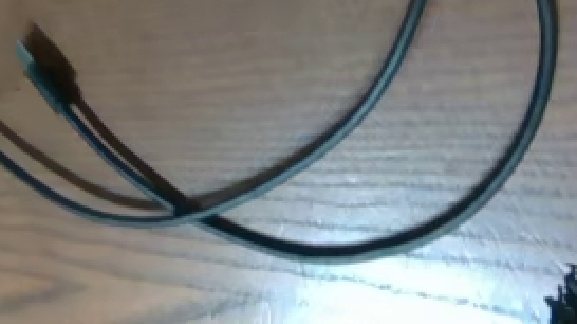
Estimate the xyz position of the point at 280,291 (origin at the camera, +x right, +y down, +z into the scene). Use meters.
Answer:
(-0.004, 0.048, 0.261)

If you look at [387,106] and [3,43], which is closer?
[387,106]

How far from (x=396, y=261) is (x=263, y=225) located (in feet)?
0.159

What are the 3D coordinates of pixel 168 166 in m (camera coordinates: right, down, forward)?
(-0.047, 0.002, 0.263)

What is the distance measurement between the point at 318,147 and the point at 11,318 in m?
0.173

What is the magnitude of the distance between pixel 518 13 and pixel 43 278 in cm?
21.7

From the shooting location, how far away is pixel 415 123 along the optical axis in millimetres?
231

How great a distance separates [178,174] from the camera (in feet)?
0.862

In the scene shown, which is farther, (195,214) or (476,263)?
(195,214)

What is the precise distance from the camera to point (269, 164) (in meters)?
0.250

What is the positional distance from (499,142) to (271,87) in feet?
0.248

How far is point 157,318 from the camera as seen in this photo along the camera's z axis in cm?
28.1

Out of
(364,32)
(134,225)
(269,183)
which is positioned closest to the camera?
(364,32)

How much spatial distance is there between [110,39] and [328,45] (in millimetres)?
86

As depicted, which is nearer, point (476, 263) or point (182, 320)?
point (476, 263)

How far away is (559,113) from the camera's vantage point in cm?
21.7

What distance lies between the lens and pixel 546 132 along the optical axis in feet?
0.721

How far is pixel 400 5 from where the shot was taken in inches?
8.81

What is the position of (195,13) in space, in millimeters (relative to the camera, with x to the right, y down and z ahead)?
(-34, -54, 246)

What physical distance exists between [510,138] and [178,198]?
12.0 centimetres

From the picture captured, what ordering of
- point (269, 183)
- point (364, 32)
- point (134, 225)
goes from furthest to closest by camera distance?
point (134, 225) → point (269, 183) → point (364, 32)

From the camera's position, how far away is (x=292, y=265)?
10.08 inches

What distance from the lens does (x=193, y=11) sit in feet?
0.806
